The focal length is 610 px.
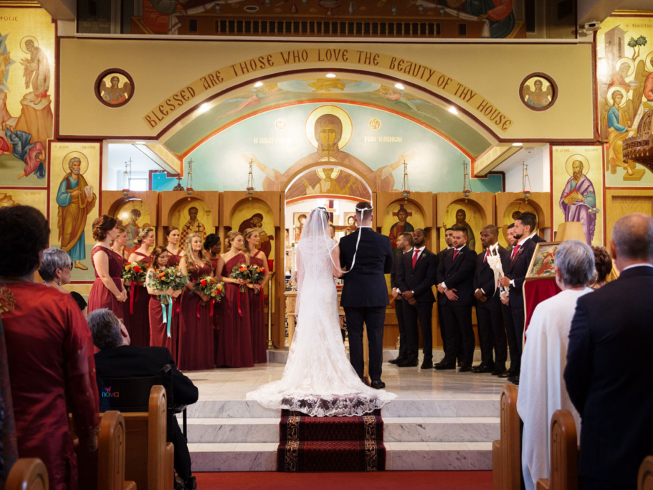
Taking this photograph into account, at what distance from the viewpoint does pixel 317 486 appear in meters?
4.77

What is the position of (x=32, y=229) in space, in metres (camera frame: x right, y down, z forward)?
(-1.15, -0.06, 2.41)

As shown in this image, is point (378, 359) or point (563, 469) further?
point (378, 359)

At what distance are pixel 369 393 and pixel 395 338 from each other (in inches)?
200

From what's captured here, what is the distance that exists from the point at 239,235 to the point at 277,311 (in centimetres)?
176

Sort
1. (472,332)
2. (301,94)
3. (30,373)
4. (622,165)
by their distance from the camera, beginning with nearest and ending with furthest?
(30,373), (472,332), (622,165), (301,94)

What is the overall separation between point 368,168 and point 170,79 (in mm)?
6279

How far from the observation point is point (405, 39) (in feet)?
32.1

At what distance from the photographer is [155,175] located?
14.7m

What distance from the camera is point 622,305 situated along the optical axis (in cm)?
231

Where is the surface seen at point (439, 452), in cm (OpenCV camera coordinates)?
(99, 182, 531)

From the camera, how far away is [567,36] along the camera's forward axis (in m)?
9.78

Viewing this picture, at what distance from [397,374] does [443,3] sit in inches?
237

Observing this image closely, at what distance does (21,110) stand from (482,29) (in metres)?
7.48

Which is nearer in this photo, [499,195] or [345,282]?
[345,282]

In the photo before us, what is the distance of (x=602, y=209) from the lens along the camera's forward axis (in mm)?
9740

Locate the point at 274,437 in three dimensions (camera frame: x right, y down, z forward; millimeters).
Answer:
(-481, 1770, 5613)

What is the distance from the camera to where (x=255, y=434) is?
18.6 ft

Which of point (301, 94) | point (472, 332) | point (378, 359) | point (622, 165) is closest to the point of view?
point (378, 359)

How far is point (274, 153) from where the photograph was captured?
48.7ft

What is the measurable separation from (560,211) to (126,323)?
6.83 metres

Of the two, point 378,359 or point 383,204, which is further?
point 383,204

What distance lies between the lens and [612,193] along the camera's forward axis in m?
10.4
